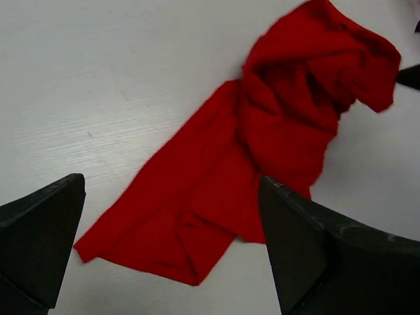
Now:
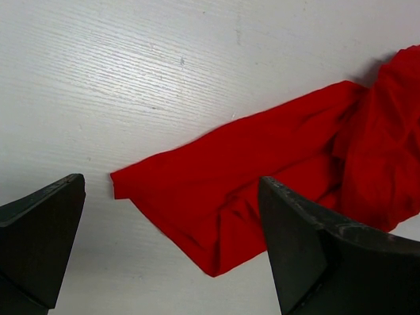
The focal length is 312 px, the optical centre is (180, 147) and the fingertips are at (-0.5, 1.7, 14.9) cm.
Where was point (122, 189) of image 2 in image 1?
[88, 252]
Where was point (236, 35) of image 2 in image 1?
[122, 94]
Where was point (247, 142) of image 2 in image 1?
[171, 166]
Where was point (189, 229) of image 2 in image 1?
[158, 257]
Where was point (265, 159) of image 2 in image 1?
[192, 172]
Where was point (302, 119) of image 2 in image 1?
[205, 127]
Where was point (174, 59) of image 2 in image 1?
[83, 136]
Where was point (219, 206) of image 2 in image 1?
[174, 226]
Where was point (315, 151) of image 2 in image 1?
[227, 145]
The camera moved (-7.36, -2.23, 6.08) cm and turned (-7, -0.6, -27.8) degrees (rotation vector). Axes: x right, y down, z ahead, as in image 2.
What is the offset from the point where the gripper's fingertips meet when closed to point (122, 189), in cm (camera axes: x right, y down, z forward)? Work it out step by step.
Same point in image 1: (88, 252)
Lens distortion: small
Corrected for the turn = (88, 252) rotated by (7, 0.6, 27.8) degrees = (65, 160)
Parallax in x = 65 - 122 = -57 px
Pixels from centre = 65 - 180 = -115 px
Depth = (focal length · move right - pixels from centre · move ahead) / parallax = (312 · (-7.36) - (-115) · 6.08) / (-57) = (-2296.32 - (-699.2)) / (-57) = -1597.12 / (-57) = 28.0 cm
Right of the camera = (x - centre x) · depth / focal length = (122 - 180) · 28.0 / 312 = -5.2 cm
Down from the camera = (y - centre y) · depth / focal length = (189 - 147) · 28.0 / 312 = 3.8 cm
From the fingertips = (right, down, depth) - fingertips = (-5.2, 3.8, 28.0) - (-0.5, 1.7, 14.9) = (-4.7, 2.1, 13.1) cm
Would closing now pinch that exact spot? no
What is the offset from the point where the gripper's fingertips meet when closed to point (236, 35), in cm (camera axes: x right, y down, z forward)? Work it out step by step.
Same point in image 1: (122, 94)
Lens distortion: small
Corrected for the turn = (122, 94) rotated by (7, 0.6, 27.8) degrees = (165, 34)
Parallax in x = 165 - 236 = -71 px
Pixels from centre = 165 - 180 = -15 px
Depth = (focal length · move right - pixels from centre · move ahead) / parallax = (312 · (-7.36) - (-15) · 6.08) / (-71) = (-2296.32 - (-91.2)) / (-71) = -2205.12 / (-71) = 31.1 cm
Right of the camera = (x - centre x) · depth / focal length = (236 - 180) · 31.1 / 312 = 5.6 cm
Down from the camera = (y - centre y) · depth / focal length = (35 - 147) · 31.1 / 312 = -11.2 cm
From the fingertips = (right, down, depth) - fingertips = (5.6, -11.2, 31.1) - (-0.5, 1.7, 14.9) = (6.1, -12.9, 16.2) cm
Would closing now pinch that exact spot? no
